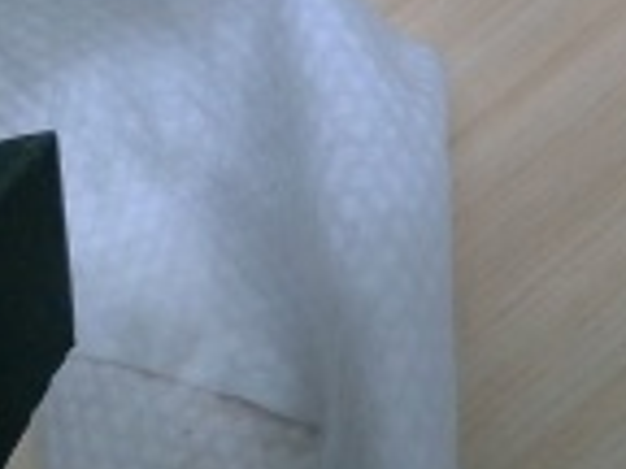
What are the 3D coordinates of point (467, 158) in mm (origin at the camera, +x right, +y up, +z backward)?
(27, 13, -163)

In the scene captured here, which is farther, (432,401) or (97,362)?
(97,362)

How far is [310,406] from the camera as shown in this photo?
0.146 meters

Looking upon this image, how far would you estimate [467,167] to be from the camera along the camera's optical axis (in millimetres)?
162

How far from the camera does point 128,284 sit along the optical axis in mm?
155

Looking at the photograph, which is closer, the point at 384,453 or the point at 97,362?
the point at 384,453

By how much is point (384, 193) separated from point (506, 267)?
0.114 ft

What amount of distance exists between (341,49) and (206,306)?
0.047 metres

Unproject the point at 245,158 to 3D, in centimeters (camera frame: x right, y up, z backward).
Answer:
(-1.1, 1.2, -15.1)

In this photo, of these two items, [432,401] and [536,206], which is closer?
[432,401]

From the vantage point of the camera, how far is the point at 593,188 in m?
0.157

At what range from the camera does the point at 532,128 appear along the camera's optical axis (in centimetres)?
16.3

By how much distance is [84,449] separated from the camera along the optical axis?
0.149m

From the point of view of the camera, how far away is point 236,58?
14.9 cm

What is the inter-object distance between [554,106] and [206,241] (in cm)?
6.5

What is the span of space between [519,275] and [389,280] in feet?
0.115

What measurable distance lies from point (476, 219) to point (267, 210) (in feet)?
0.116

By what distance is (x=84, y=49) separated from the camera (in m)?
0.156

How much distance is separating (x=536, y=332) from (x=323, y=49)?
5.6cm

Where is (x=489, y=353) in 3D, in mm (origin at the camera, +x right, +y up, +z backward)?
(28, -18, -149)

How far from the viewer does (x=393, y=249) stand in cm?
12.8
